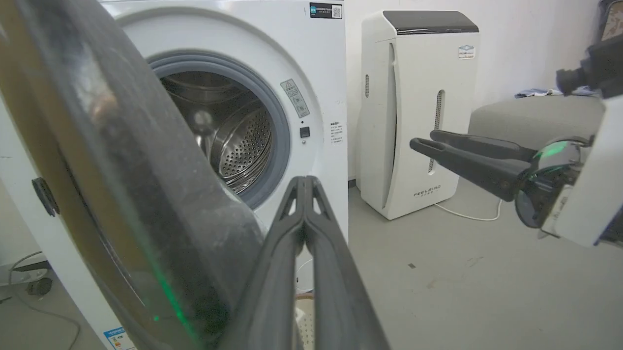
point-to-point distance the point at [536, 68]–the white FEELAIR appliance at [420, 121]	122 cm
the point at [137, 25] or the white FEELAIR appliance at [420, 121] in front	the point at [137, 25]
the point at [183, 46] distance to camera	38 cm
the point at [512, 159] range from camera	23 cm
